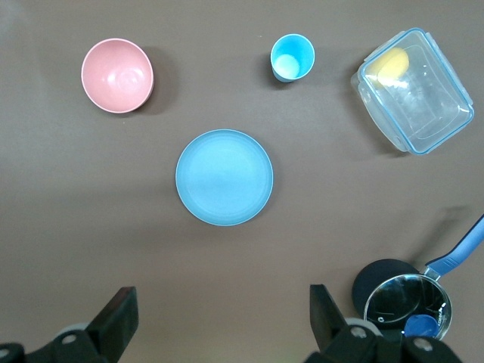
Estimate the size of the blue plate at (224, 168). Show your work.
True size ~ 20.3 cm
Edges: (175, 177), (272, 177)
Apparent size = 272 - 175 = 97 px
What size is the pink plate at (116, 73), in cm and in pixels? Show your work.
True size ~ 13.8 cm
Edges: (117, 38), (117, 113)
Apparent size = 113 - 38 = 75 px
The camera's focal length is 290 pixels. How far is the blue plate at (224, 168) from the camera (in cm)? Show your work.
Depth = focal length * true size / apparent size = 290 * 20.3 / 97 = 60.7 cm
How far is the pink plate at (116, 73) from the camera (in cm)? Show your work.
Depth = focal length * true size / apparent size = 290 * 13.8 / 75 = 53.4 cm
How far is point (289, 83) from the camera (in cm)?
59.2
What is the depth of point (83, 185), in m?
0.63
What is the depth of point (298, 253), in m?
0.64
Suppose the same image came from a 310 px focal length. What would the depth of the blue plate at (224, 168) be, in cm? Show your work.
Depth = focal length * true size / apparent size = 310 * 20.3 / 97 = 64.9 cm
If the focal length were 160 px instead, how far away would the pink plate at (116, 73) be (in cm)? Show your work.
Depth = focal length * true size / apparent size = 160 * 13.8 / 75 = 29.4 cm
